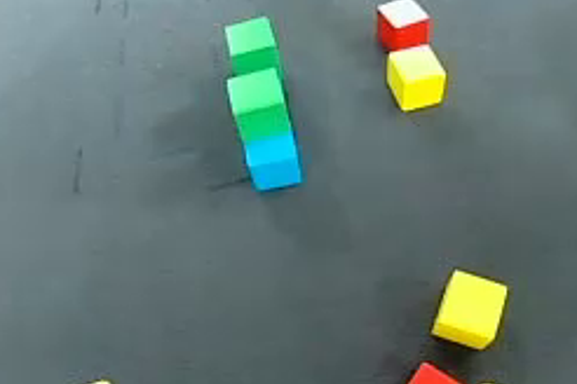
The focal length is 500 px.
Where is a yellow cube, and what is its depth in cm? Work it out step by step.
Location: (470, 312)
Endpoints: (460, 342), (481, 279)
Size in pixels = √((481 − 460)² + (342 − 279)²) = 66 px
Real size ≈ 3.4 cm
Distance from the camera = focal length × real size ÷ size in pixels = 500 × 3.4 ÷ 66 = 25.8 cm
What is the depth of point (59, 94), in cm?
39.5
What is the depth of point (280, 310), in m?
0.28
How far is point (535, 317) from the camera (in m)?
0.26
